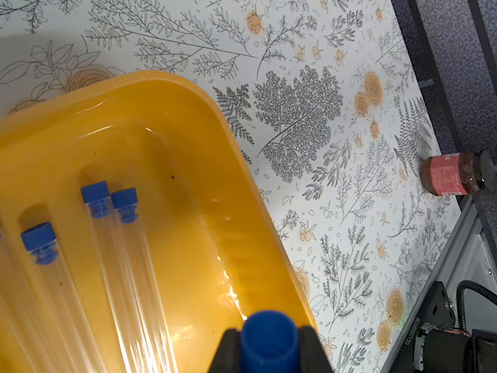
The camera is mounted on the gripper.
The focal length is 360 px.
Depth to the jar at (460,174), please. Report lengths in inches. Answer in a sentence.
Answer:
The camera sees the jar at (460,174) at a depth of 19.3 in.
will need to grip the jar at (460,174), how wide is it
Report lengths in inches. Answer in a sentence.
Answer:
From the image, the width of the jar at (460,174) is estimated at 2.1 in.
How far is the yellow tray at (138,131) located from the jar at (460,174) (inches)? Answer in a sentence.
Answer:
distance from the yellow tray at (138,131) to the jar at (460,174) is roughly 17.1 in
